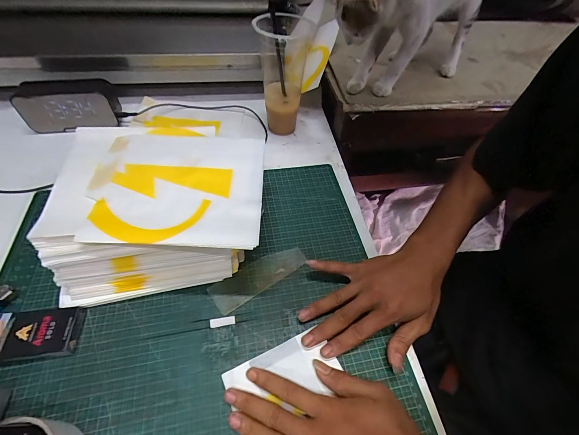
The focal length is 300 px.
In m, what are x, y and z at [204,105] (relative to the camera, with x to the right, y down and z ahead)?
(-0.171, -0.225, 0.604)

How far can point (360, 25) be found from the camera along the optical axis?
34.6 cm

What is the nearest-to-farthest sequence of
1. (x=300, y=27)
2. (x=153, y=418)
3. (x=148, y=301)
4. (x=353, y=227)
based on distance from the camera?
(x=153, y=418), (x=148, y=301), (x=353, y=227), (x=300, y=27)

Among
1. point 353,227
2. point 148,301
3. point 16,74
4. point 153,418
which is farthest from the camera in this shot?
point 16,74

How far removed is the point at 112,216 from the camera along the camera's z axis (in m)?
0.316

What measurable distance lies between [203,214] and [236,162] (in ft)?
0.317

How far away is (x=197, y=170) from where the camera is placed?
36.3cm

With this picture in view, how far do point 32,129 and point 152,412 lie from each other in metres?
0.531

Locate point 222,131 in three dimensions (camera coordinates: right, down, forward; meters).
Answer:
(-0.132, -0.170, 0.591)

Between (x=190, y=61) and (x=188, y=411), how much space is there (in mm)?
552

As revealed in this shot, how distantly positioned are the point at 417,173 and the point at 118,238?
1003 mm

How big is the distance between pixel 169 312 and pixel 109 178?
17.1 centimetres

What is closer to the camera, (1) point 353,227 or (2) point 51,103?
(1) point 353,227

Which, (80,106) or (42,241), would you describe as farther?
(80,106)

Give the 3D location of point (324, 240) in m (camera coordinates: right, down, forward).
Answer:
(0.048, 0.031, 0.411)

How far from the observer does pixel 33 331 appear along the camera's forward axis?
308 mm

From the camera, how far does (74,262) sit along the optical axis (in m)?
0.312

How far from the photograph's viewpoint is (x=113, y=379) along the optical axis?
30.0cm

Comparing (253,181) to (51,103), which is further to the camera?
(51,103)

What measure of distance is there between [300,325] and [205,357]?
0.106 meters

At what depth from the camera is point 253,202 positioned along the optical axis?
1.115ft

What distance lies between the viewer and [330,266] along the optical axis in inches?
14.01

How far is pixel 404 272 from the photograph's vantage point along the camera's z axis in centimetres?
33.4
